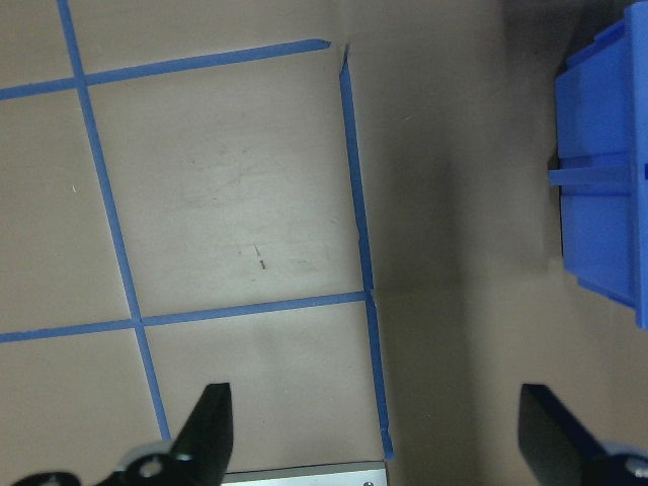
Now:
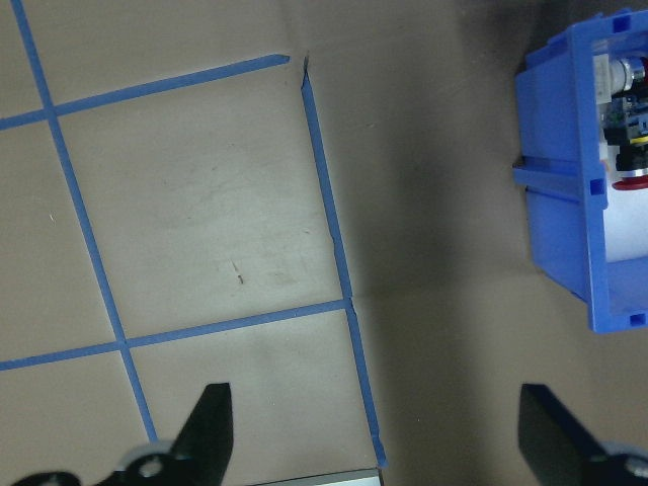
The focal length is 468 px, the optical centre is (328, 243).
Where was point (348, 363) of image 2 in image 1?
[364, 355]
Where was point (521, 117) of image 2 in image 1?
[558, 121]
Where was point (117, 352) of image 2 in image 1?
[132, 330]
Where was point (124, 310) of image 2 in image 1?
[141, 288]
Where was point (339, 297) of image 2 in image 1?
[360, 288]
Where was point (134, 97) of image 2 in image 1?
[168, 72]
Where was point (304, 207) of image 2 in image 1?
[332, 195]
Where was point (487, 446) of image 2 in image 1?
[494, 445]
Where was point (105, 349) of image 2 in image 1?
[120, 326]
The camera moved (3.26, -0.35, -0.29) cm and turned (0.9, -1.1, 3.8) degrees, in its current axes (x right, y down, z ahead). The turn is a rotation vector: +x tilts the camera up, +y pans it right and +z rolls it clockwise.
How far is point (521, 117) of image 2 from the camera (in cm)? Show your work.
Match in image 1: (558, 121)
Lens distortion: small
Without the rotation = (558, 121) rotated by (-0.9, 1.1, -3.8) degrees = (560, 112)
Parallax in x = 560 - 521 = 39 px
Pixels from centre = 560 - 328 = 232 px
Depth = (focal length * move right - pixels from centre * move ahead) / parallax = (468 * 3.26 - 232 * (-0.29)) / 39 = (1525.68 - (-67.28)) / 39 = 1592.96 / 39 = 40.8 cm
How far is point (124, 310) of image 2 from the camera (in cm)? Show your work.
Match in image 1: (141, 288)
Lens distortion: small
Without the rotation = (141, 288) rotated by (-0.9, 1.1, -3.8) degrees = (155, 307)
Parallax in x = 155 - 124 = 31 px
Pixels from centre = 155 - 328 = -173 px
Depth = (focal length * move right - pixels from centre * move ahead) / parallax = (468 * 3.26 - (-173) * (-0.29)) / 31 = (1525.68 - 50.17) / 31 = 1475.51 / 31 = 47.6 cm
